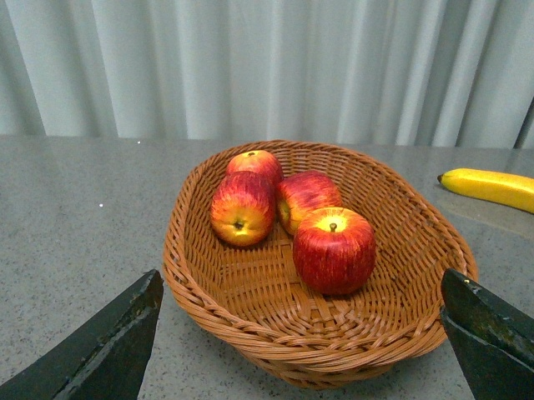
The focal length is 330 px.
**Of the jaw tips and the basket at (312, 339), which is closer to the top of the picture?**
The jaw tips are closer to the top edge than the basket at (312, 339).

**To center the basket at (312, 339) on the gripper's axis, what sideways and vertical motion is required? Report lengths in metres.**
It's 0.016 m to the right and 0.083 m down.

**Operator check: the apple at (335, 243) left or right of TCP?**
Right!

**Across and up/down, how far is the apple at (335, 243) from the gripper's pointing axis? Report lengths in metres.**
The in-plane displacement from the gripper axis to the apple at (335, 243) amounts to 0.042 m to the right and 0.078 m down.

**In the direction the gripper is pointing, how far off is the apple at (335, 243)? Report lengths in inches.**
Approximately 4.7 in.

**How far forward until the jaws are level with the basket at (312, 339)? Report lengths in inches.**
Roughly 1.6 in.

